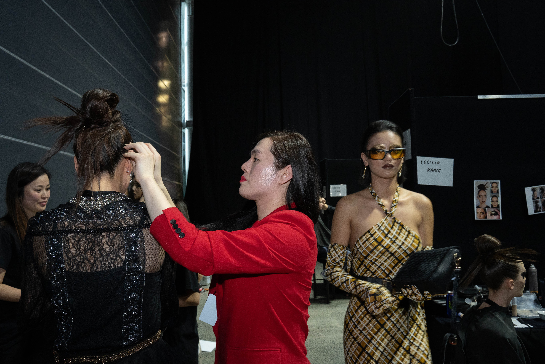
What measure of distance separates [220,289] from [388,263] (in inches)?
37.3

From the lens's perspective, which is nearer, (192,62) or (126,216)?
(126,216)

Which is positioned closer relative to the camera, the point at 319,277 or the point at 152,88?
the point at 152,88

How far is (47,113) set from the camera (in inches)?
84.9

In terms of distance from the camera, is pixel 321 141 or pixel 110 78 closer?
pixel 110 78

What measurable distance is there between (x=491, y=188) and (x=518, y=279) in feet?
2.34

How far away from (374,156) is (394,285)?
30.9 inches

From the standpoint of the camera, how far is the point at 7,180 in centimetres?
179

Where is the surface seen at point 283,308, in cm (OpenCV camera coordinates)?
(3, 41, 122)

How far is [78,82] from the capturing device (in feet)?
8.45

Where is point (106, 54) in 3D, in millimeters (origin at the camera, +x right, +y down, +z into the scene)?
(-1367, -1044, 3123)

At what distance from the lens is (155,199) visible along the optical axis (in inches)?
43.1

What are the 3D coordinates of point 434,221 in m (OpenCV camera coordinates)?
(1.10, 0.27, 2.59)

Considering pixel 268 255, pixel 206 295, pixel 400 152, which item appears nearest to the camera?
pixel 268 255

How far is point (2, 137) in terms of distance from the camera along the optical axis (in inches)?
67.8

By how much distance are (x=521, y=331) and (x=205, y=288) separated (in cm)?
527

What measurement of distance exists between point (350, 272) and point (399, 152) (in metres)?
0.70

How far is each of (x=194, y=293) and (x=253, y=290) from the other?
1.39 m

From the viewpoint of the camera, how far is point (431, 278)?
4.37 feet

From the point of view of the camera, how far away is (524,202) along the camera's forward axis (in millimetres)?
2682

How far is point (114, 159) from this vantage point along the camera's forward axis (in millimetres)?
1236

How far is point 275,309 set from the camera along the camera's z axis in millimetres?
1213

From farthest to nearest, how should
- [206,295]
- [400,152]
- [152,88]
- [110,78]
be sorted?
[206,295]
[152,88]
[110,78]
[400,152]
